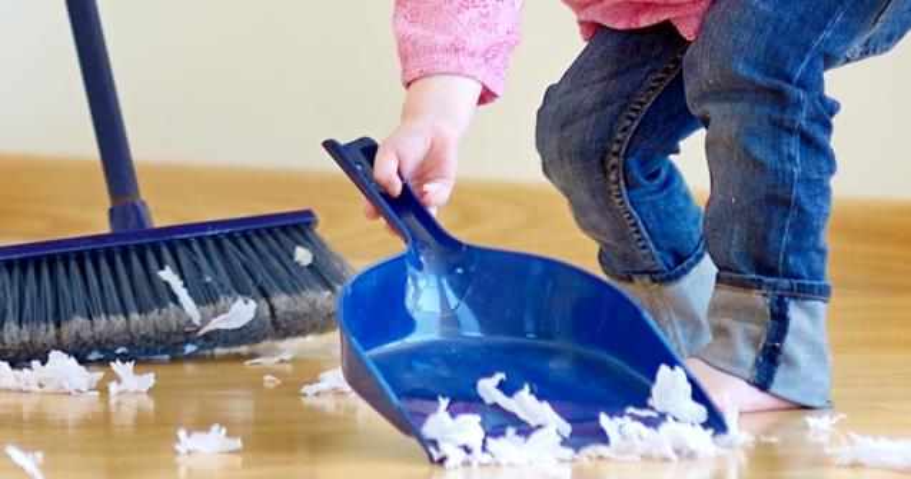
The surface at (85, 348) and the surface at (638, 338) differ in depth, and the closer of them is the surface at (638, 338).
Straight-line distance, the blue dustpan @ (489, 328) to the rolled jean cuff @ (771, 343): 0.6 feet.
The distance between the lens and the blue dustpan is 4.3 feet.
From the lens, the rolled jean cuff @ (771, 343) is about 4.4 feet away.
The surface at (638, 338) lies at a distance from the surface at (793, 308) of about 0.5 feet.
